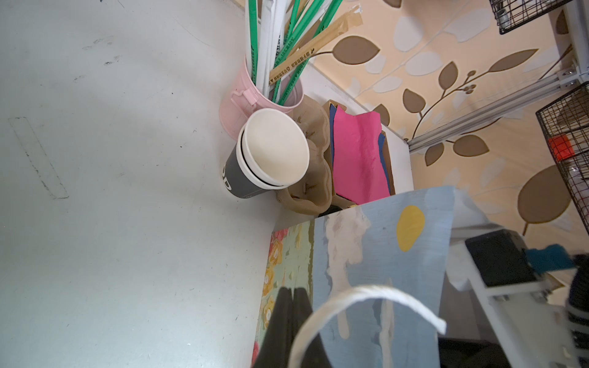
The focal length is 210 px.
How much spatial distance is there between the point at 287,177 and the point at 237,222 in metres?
0.125

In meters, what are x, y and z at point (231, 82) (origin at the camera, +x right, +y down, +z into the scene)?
(-0.113, -0.173, 0.375)

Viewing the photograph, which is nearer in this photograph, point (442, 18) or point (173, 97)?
point (173, 97)

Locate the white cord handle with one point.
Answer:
(366,294)

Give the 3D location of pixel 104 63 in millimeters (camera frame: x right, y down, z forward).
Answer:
(-246, -147, 267)

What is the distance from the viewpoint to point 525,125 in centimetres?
55.9

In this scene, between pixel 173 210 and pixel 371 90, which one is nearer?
pixel 173 210

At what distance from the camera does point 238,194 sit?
29.7 centimetres

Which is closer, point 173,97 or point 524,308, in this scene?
point 524,308

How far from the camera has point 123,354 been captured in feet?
0.683

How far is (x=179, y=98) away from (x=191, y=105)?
1.8 centimetres

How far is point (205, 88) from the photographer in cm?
34.1

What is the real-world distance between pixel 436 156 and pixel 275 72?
71.3 cm

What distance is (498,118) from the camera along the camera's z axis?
61.2 centimetres

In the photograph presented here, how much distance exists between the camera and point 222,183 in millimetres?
314

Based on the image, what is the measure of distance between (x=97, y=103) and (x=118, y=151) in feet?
0.201

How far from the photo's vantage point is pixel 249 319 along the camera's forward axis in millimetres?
284

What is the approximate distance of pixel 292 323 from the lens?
0.074 metres
